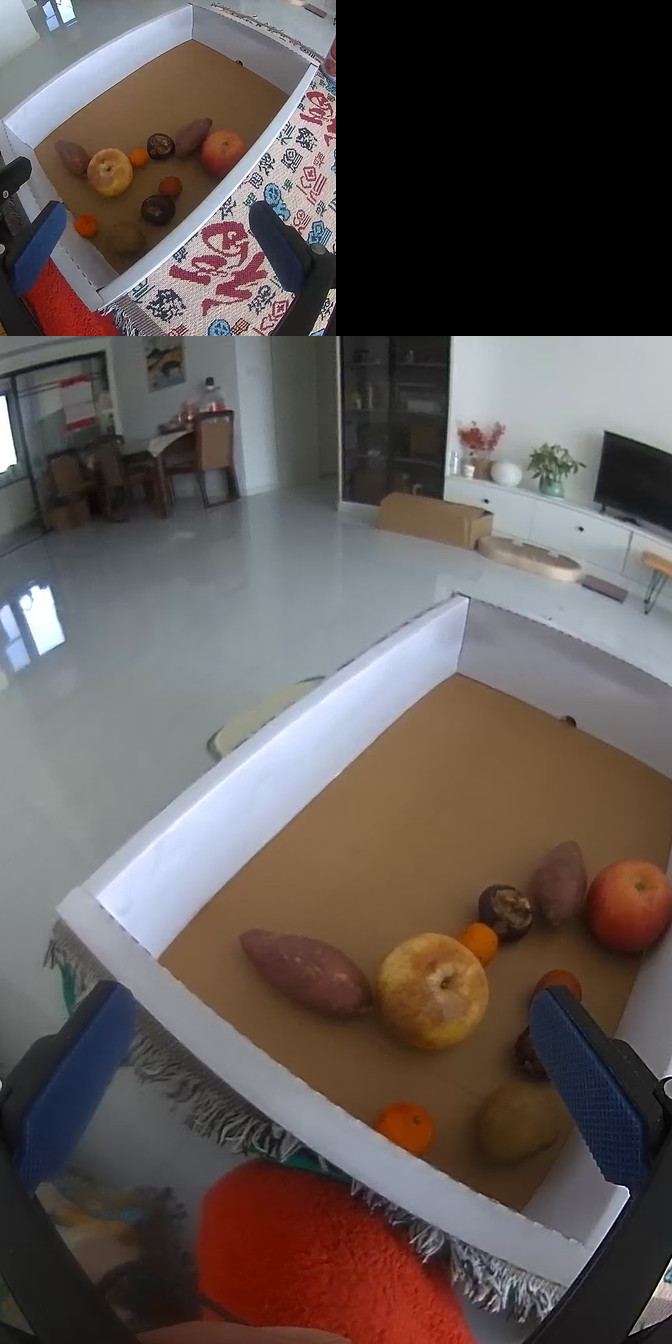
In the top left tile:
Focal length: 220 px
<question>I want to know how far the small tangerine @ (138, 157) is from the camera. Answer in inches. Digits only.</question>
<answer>12.2</answer>
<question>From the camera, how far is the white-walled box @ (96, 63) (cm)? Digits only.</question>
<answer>35.8</answer>
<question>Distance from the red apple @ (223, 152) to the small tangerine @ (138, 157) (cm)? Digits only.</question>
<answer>11.9</answer>
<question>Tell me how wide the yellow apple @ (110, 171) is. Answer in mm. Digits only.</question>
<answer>64</answer>
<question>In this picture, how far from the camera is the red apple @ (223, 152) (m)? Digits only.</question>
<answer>0.273</answer>
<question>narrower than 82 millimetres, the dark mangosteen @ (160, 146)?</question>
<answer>Yes.</answer>
